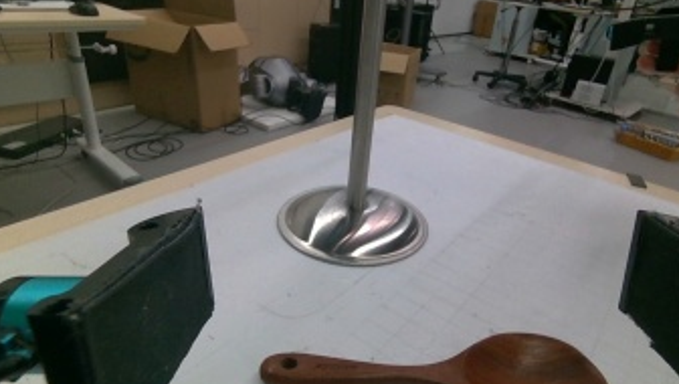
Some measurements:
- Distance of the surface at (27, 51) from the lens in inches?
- ~75.1 in
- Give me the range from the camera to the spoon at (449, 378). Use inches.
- ~10.2 in
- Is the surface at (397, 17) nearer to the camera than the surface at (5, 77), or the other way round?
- the surface at (5, 77)
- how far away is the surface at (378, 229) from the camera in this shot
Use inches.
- ~16.5 in
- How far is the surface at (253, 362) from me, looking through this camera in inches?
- ~11.1 in
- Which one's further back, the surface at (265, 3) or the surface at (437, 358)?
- the surface at (265, 3)
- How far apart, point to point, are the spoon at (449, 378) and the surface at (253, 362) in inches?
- ~4.9 in
